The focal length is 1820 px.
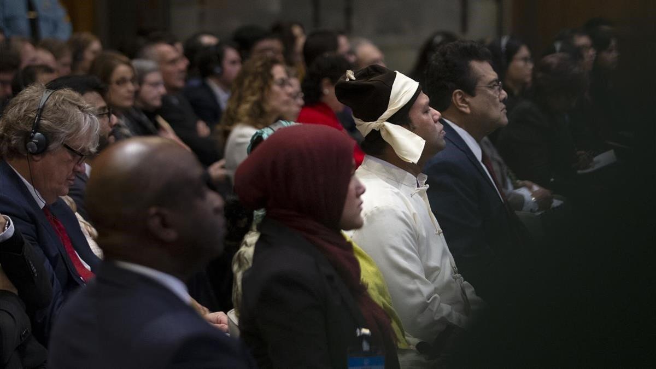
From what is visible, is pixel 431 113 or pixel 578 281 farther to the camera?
pixel 431 113

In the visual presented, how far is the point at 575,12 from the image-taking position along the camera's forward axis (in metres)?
5.48

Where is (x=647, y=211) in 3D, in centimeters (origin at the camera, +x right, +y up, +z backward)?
(47, -4, -266)

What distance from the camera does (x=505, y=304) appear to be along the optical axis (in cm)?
321

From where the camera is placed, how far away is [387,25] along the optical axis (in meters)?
22.1

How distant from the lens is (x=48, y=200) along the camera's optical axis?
6.22m

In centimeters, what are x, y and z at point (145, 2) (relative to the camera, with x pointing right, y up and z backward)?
(-209, 208, -2072)

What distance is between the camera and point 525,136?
23.6 ft

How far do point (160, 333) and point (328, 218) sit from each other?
146cm

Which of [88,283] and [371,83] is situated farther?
[371,83]

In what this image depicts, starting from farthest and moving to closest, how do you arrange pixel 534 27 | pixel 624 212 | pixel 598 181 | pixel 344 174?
pixel 534 27 → pixel 344 174 → pixel 598 181 → pixel 624 212

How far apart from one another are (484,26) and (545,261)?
18.7 meters

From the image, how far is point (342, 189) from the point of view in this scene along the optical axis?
178 inches

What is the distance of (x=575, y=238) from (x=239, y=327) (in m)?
1.80

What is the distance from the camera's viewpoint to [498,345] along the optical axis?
119 inches

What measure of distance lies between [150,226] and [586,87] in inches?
122

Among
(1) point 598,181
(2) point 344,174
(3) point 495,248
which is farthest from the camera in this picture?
(3) point 495,248

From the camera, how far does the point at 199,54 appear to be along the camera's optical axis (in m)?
14.7

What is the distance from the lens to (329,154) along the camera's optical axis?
4.45m

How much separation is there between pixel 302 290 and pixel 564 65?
3058 mm

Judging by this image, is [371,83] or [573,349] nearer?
[573,349]

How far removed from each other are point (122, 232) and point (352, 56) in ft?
33.6

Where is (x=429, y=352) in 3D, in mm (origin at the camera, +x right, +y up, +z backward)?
(294, -486, -5258)
